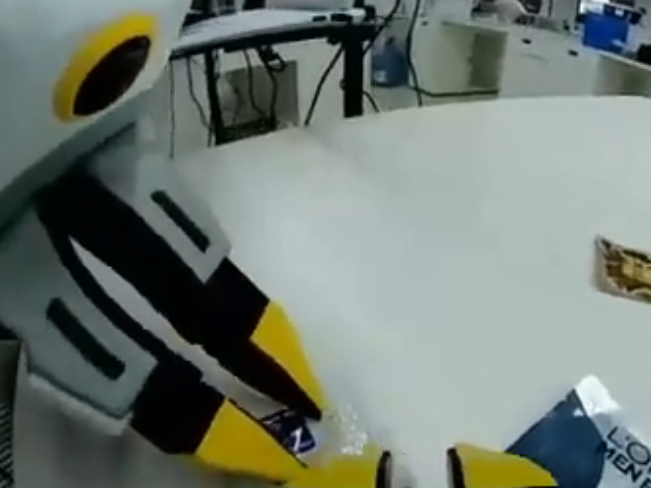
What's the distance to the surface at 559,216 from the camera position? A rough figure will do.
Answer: 28 cm.
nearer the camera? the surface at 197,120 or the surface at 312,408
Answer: The surface at 312,408.
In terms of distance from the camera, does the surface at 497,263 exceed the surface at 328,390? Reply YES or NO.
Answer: YES.
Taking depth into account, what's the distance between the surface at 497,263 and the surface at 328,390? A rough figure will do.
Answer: 13 cm.
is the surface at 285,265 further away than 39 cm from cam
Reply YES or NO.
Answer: NO.
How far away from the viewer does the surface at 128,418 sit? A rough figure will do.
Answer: 10 cm.
